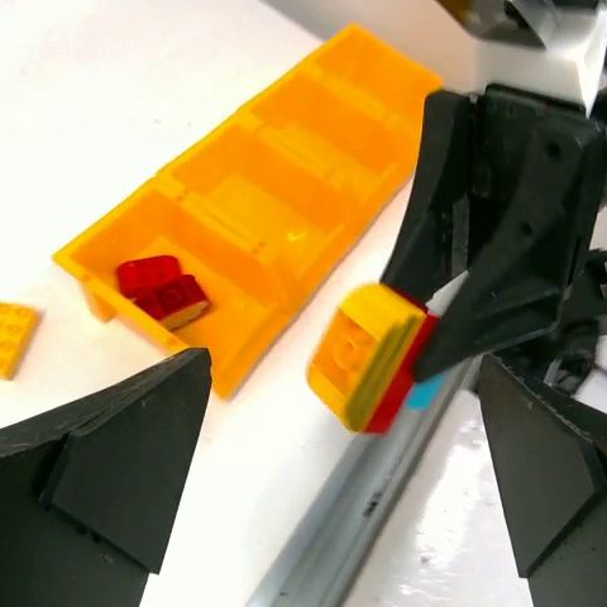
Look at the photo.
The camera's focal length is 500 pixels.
A card covers exactly one half of the image, right or left. Which half must it be if the red lego located at column 138, row 275 is showing? -> right
Moving the center of a region of interest from the red lego located at column 138, row 275 over to the yellow brick located at column 3, row 340, is the horizontal move to the right or left? -> left
